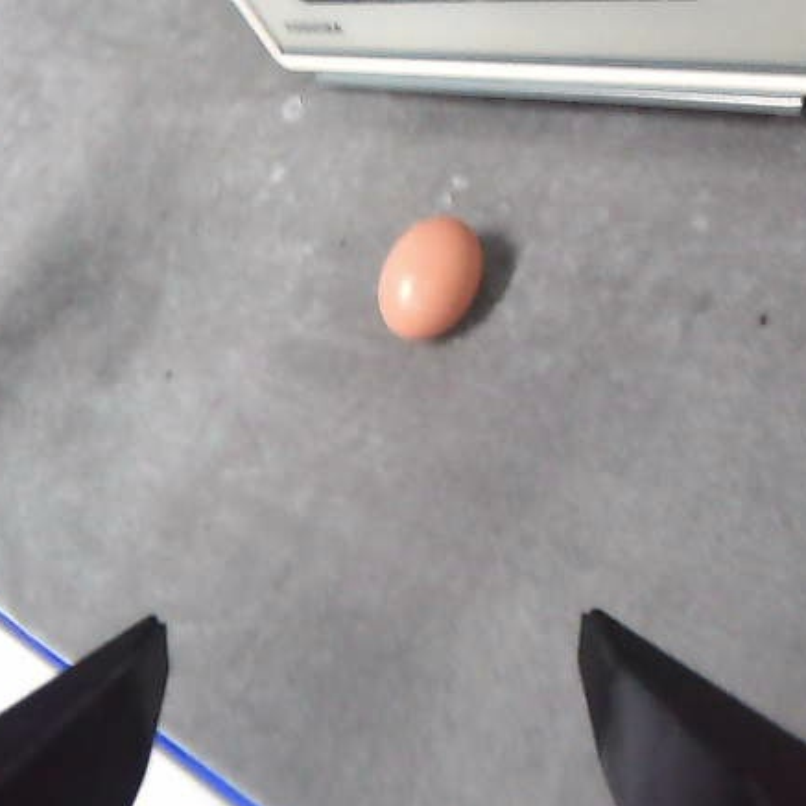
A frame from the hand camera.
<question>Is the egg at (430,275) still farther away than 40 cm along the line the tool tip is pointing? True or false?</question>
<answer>False</answer>
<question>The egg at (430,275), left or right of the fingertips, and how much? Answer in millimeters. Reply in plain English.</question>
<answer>The TCP must translate sideways to align with the egg at (430,275), by 25 mm to the right.</answer>
